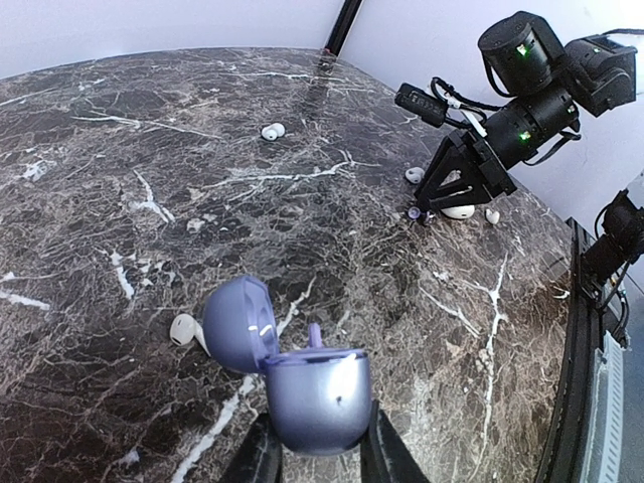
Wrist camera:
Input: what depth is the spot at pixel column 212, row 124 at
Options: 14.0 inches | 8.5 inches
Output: 14.0 inches
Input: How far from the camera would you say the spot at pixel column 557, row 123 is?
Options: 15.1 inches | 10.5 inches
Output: 10.5 inches
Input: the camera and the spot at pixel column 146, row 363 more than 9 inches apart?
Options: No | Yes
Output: No
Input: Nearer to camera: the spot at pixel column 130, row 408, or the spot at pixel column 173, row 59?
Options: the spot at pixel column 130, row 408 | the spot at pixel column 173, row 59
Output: the spot at pixel column 130, row 408
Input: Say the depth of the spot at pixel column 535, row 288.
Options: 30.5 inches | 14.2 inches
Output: 14.2 inches
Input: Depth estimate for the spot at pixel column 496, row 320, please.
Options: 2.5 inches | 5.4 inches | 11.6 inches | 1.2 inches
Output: 11.6 inches
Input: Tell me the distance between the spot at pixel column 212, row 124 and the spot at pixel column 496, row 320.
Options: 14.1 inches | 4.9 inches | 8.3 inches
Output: 14.1 inches
